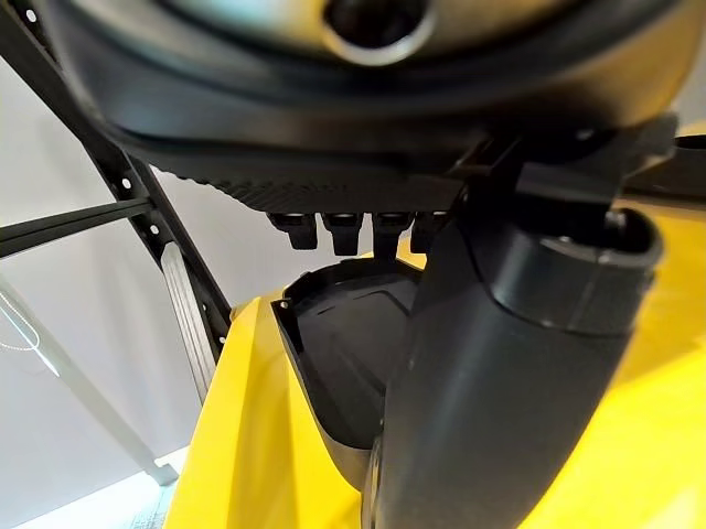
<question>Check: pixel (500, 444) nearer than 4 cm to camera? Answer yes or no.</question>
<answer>no</answer>
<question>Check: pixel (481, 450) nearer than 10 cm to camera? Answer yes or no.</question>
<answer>yes</answer>
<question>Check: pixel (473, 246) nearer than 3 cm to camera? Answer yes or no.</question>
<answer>no</answer>
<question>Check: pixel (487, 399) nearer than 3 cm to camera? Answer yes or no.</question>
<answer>no</answer>
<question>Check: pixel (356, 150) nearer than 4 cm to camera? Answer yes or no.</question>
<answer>no</answer>
